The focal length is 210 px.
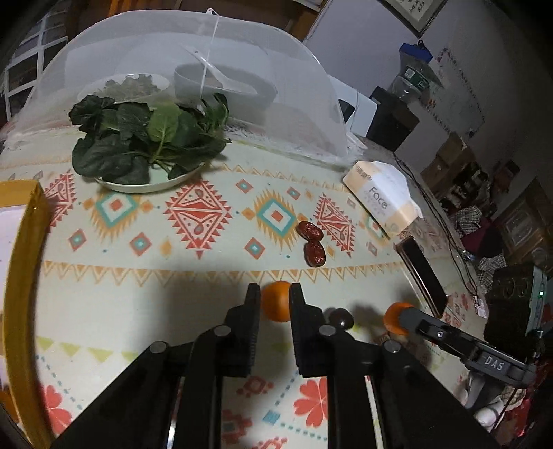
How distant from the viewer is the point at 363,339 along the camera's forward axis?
7.80 inches

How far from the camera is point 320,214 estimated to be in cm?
28.6

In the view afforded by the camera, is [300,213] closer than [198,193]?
No

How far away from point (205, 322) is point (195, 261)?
0.055m

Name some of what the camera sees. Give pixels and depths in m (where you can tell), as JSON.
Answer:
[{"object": "mesh food cover", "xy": [194, 69]}, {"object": "phone", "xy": [425, 276], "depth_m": 0.297}, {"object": "tissue pack", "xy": [384, 197], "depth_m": 0.306}]

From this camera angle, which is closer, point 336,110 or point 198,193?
point 198,193

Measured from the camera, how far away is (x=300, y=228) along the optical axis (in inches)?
9.44

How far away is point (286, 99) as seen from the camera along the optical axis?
0.314 m

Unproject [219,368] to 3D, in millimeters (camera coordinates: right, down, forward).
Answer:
(-20, 48, 63)

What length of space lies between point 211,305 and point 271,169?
0.689 ft

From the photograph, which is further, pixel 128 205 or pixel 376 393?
pixel 128 205

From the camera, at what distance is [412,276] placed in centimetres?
30.1

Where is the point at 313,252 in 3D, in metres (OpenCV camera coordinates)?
(0.040, 0.019, 0.220)

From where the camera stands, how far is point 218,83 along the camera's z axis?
31.6 centimetres

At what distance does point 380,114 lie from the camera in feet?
3.843

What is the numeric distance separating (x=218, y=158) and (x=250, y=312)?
0.236 metres

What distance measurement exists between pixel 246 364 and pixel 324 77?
404 mm

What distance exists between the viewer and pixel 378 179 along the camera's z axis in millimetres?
313
